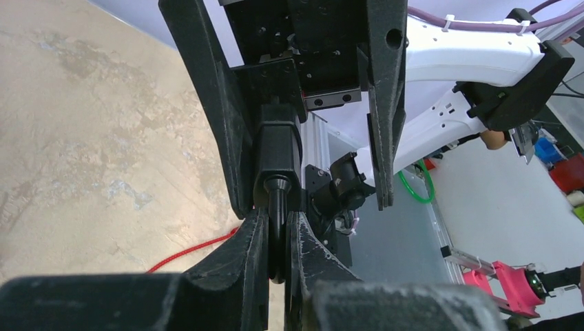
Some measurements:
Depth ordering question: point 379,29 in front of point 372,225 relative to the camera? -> yep
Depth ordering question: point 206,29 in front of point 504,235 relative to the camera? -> yep
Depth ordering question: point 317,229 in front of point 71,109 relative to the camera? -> nope
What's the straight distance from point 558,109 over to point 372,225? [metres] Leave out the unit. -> 2.710
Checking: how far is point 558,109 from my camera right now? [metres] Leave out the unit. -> 2.443
